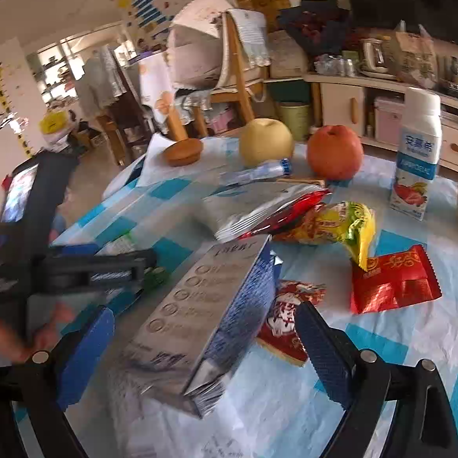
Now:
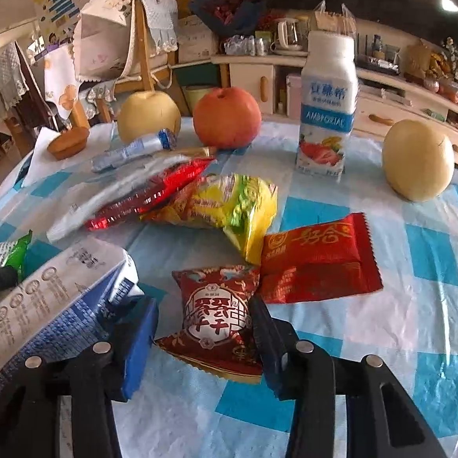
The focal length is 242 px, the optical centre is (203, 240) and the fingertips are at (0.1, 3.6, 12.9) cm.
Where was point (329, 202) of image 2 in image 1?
[412, 238]
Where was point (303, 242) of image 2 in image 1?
[392, 266]
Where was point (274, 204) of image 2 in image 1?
[373, 230]
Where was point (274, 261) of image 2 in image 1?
[369, 280]
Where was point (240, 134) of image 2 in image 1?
[345, 169]
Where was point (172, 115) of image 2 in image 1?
[288, 143]
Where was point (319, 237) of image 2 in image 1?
[402, 262]
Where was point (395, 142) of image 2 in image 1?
out of view
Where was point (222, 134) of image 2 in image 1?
[331, 168]
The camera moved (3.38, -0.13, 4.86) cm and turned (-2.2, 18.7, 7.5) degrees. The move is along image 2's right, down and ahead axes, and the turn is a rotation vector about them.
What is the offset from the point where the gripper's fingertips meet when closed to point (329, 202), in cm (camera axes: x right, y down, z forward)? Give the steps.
In image 1: (412, 238)
Lens distortion: too large to triangulate
Depth ~ 18.0 cm
Right of the camera ~ 10.5 cm
Down from the camera ~ -3.1 cm
Offset = (right, down, depth) - fingertips = (10.5, -3.1, 18.0) - (0.1, 3.6, 12.9) = (10.4, -6.7, 5.1) cm
Is that point where the fingertips would close? no
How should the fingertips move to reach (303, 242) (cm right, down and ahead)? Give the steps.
In image 1: (392, 266)
Lens distortion: too large to triangulate
Depth ~ 12.7 cm
Right of the camera ~ 5.6 cm
Down from the camera ~ 0.2 cm
Offset = (right, down, depth) - fingertips = (5.6, 0.2, 12.7) - (0.1, 3.6, 12.9) = (5.5, -3.4, -0.2) cm
Is that point where the fingertips would close? no
